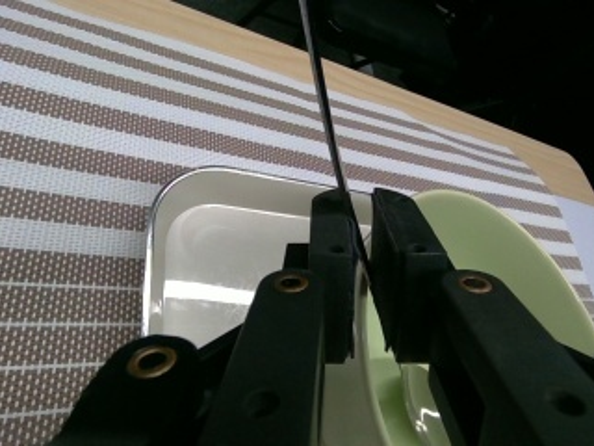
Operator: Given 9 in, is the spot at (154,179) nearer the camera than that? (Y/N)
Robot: Y
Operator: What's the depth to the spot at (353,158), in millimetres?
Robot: 236 mm
